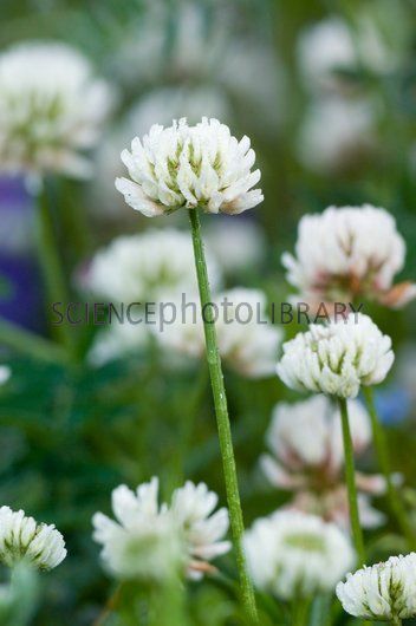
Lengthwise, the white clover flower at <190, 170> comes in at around 2.0 cm.
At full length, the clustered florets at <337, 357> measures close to 1.7 cm.
